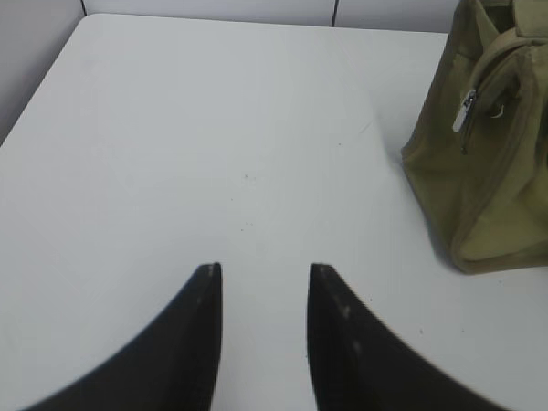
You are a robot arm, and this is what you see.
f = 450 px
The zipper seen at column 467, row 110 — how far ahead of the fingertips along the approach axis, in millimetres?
268mm
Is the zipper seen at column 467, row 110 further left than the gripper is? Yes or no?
no
